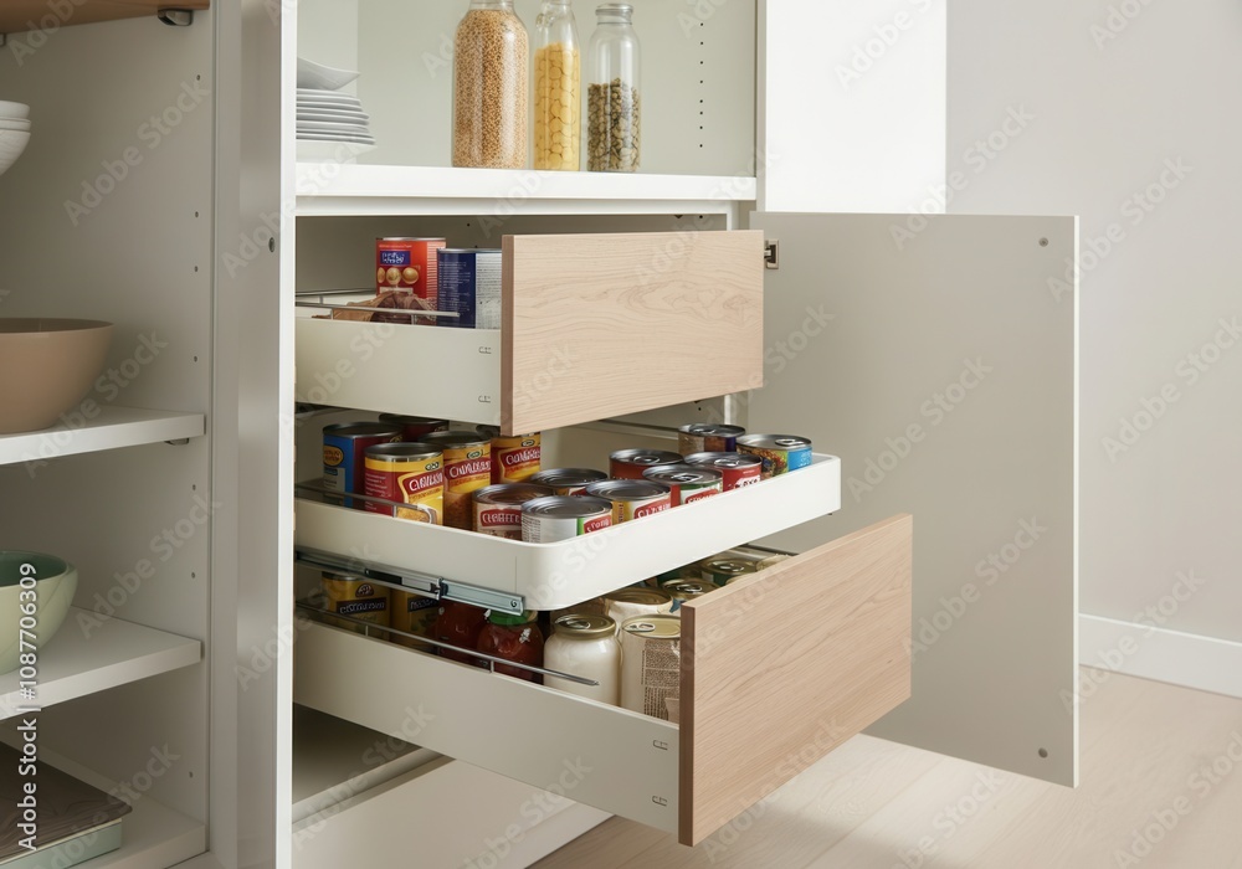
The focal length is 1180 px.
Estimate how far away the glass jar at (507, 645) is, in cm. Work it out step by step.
Opposite edges: (528, 611), (528, 680)
Actual size ≈ 7.5 cm
Size in the image = 680 − 611 = 69 px
Depth = focal length × actual size ÷ size in the image = 1180 × 7.5 ÷ 69 = 128.3 cm
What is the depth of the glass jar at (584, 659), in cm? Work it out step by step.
Opposite edges: (584, 613), (585, 698)
Actual size ≈ 8.8 cm
Size in the image = √((585 − 584)² + (698 − 613)²) = 85 px
Depth = focal length × actual size ÷ size in the image = 1180 × 8.8 ÷ 85 = 122.2 cm
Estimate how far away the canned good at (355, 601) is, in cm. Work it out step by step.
Opposite edges: (324, 605), (389, 605)
Actual size ≈ 7.4 cm
Size in the image = 389 − 324 = 65 px
Depth = focal length × actual size ÷ size in the image = 1180 × 7.4 ÷ 65 = 134.3 cm
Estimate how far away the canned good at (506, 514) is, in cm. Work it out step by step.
Opposite edges: (473, 493), (552, 493)
Actual size ≈ 8.3 cm
Size in the image = 552 − 473 = 79 px
Depth = focal length × actual size ÷ size in the image = 1180 × 8.3 ÷ 79 = 124.0 cm
